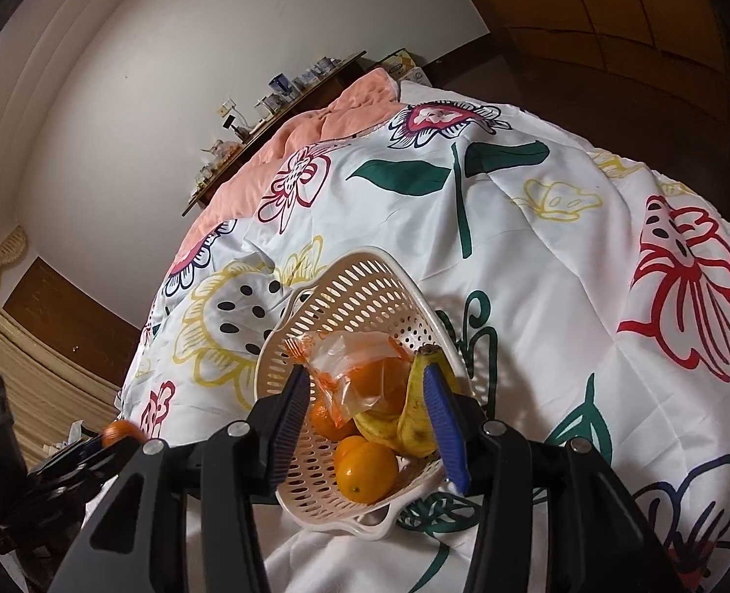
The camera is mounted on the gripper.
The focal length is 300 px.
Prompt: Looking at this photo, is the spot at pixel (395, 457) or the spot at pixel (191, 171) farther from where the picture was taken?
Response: the spot at pixel (191, 171)

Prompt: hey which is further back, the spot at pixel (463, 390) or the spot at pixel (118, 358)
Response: the spot at pixel (118, 358)

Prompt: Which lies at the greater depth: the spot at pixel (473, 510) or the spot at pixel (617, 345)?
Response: the spot at pixel (473, 510)

